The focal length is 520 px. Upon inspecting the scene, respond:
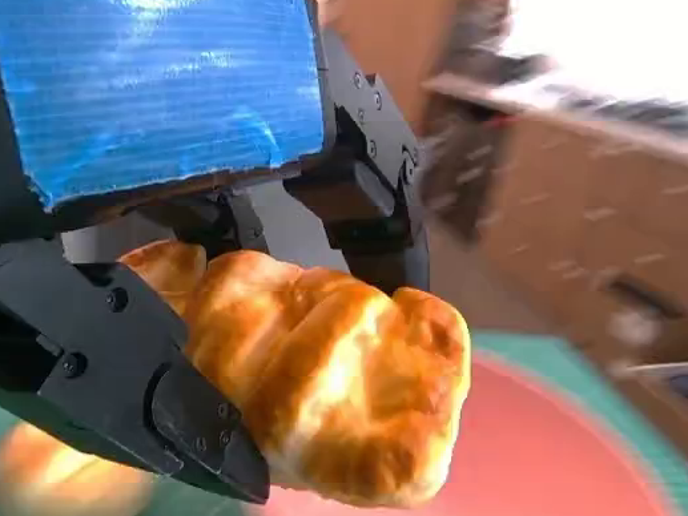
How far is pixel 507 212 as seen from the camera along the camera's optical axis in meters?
2.556

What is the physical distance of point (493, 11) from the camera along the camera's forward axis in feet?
9.565

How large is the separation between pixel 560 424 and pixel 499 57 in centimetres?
298.9

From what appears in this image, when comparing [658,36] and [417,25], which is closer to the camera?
[658,36]

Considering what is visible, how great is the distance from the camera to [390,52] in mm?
3177

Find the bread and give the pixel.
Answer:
[329, 388]

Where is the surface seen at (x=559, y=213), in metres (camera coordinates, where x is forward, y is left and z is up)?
(2.239, -0.915, 0.190)

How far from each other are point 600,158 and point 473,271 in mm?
793

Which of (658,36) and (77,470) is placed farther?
(658,36)

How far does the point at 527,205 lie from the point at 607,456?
90.10 inches

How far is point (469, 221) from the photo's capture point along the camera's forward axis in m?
2.841

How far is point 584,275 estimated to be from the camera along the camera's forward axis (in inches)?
81.93

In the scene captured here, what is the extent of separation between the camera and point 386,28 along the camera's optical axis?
3148 mm

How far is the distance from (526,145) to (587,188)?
454mm

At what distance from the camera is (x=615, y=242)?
6.442 feet

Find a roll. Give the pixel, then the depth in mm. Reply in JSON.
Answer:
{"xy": [64, 495], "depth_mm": 236}

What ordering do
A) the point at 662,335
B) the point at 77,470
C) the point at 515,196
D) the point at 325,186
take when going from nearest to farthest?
the point at 325,186 → the point at 77,470 → the point at 662,335 → the point at 515,196

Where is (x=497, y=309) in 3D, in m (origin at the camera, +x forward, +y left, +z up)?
(2.226, -0.644, -0.216)

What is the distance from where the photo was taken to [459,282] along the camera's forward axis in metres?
2.420
